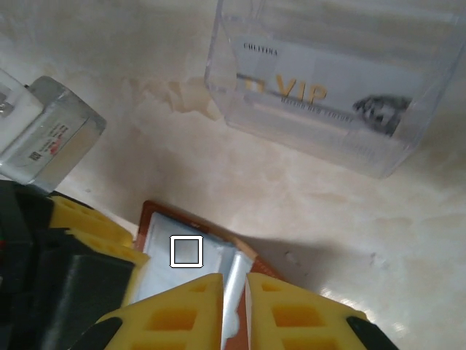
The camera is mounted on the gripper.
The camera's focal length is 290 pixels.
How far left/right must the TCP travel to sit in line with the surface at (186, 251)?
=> Left 3.4 centimetres.
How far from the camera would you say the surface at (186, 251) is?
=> Approx. 20.3 centimetres.
